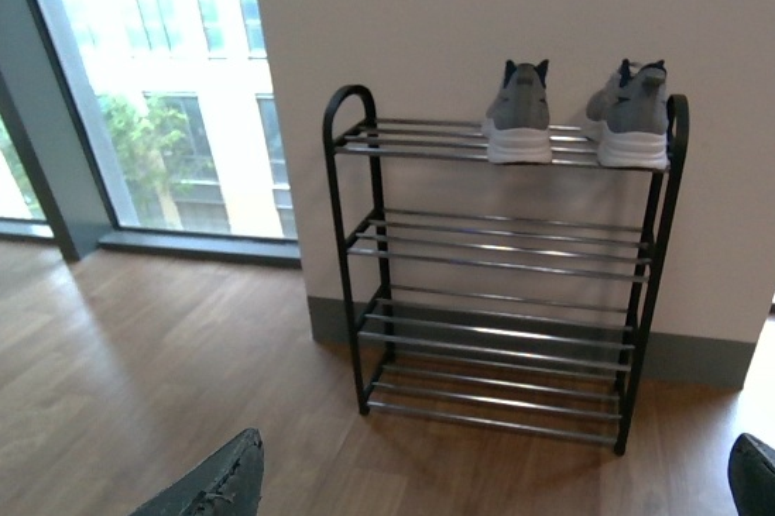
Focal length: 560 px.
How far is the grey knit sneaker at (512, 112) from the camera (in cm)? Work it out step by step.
Actual size ~ 7.3 cm
Opposite edges: (487, 113), (549, 111)
Size in pixels = sqrt((549 - 487)**2 + (113 - 111)**2) = 62 px
Depth = focal length * actual size / size in pixels = 560 * 7.3 / 62 = 65.9 cm
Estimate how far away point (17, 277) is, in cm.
147.4
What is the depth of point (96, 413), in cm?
100.6
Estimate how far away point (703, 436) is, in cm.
94.4
